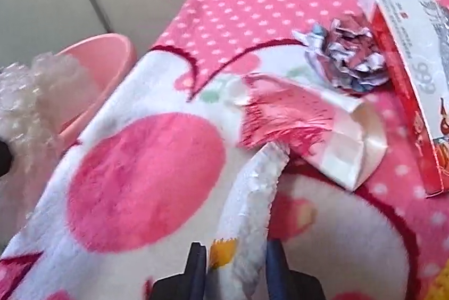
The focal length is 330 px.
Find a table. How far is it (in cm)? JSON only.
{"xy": [358, 224], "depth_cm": 14.6}
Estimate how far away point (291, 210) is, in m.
0.160
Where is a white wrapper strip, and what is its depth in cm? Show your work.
Pixel: (250, 210)
Edge pixels: (219, 218), (267, 229)
Size in the image = sqrt((267 - 219)^2 + (229 - 218)^2) = 49 px
True size: about 2.0 cm
Distance = focal length * true size / size in the image = 330 * 2.0 / 49 = 13.5 cm
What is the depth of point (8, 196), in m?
0.126
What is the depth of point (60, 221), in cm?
18.9
